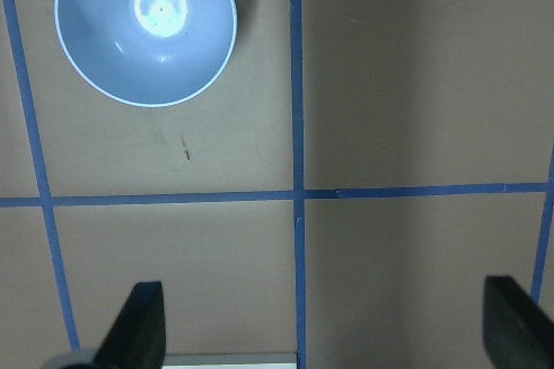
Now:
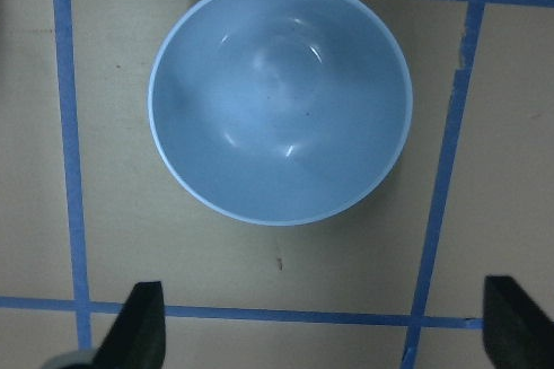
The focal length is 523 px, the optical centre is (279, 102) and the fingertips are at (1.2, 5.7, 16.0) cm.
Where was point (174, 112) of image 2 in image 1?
[82, 37]
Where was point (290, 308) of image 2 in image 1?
[202, 190]
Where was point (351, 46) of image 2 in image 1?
out of view
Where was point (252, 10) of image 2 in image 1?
out of view
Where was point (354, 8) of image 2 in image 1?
out of view
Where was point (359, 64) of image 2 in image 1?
out of view
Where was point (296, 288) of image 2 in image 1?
[202, 173]
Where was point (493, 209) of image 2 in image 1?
[339, 98]
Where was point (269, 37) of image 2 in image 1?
out of view
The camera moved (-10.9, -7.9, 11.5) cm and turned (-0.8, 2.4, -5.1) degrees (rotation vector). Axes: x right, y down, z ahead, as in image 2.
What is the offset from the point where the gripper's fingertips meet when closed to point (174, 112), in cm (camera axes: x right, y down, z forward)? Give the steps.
In image 1: (82, 37)
Lens distortion: small
With the camera's turn undone = (82, 37) rotated by (0.8, -2.4, 5.1) degrees = (63, 10)
Shift in x = 63 − 174 = -111 px
Pixels from centre = 63 − 279 = -216 px
Depth = (focal length × move right − pixels from centre × move ahead) ÷ shift = (523 × (-10.9) − (-216) × 11.5) ÷ (-111) = (-5700.7 − (-2484)) ÷ (-111) = -3216.7 ÷ (-111) = 29.0 cm
Right of the camera = (x − centre x) × depth ÷ focal length = (174 − 279) × 29.0 ÷ 523 = -5.8 cm
Down from the camera = (y − centre y) × depth ÷ focal length = (112 − 102) × 29.0 ÷ 523 = 0.6 cm
Offset = (right, down, depth) − fingertips = (-5.8, 0.6, 29.0) − (1.2, 5.7, 16.0) = (-7.0, -5.1, 13.0) cm
Between the fingers? no
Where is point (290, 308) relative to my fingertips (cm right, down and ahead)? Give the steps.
In image 1: (202, 190)
Lens distortion: small
With the camera's turn undone = (202, 190) rotated by (0.8, -2.4, 5.1) degrees = (172, 175)
Shift in y = 175 − 308 = -133 px
Pixels from centre = 175 − 102 = 73 px
Depth = (focal length × move down − pixels from centre × move ahead) ÷ shift = (523 × (-7.9) − 73 × 11.5) ÷ (-133) = (-4131.7 − 839.5) ÷ (-133) = -4971.2 ÷ (-133) = 37.4 cm
Right of the camera = (x − centre x) × depth ÷ focal length = (290 − 279) × 37.4 ÷ 523 = 0.8 cm
Down from the camera = (y − centre y) × depth ÷ focal length = (308 − 102) × 37.4 ÷ 523 = 14.7 cm
Offset = (right, down, depth) − fingertips = (0.8, 14.7, 37.4) − (1.2, 5.7, 16.0) = (-0.4, 9.0, 21.4) cm
Between the fingers? no
